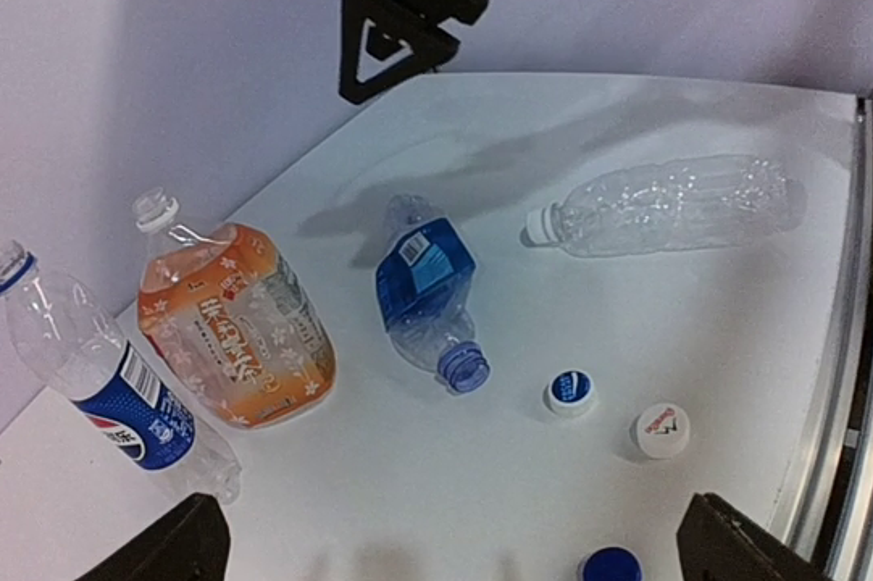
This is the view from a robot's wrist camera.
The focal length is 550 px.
Facing the camera, which way do I nudge the orange bottle located at <226, 315> so it gets nearer the white cap located at <660, 428>, my right or left?
Left.
If the gripper moved sideways into the blue cap located at <610, 573>, which side of the gripper, left or right, would lead into the contact, as the camera sees it?
Right.
Wiping the photo from its right edge toward its left edge, which gets reached sooner, the orange bottle located at <226, 315> or the white cap located at <660, 428>?
The white cap.
Looking from the bottom of the picture upward, is the orange bottle located at <226, 315> seen earlier than the blue cap located at <610, 573>?
No.
Is the statement 'the blue cap located at <610, 573> is to the right of the gripper, as the camera sees it' true or false?
True.
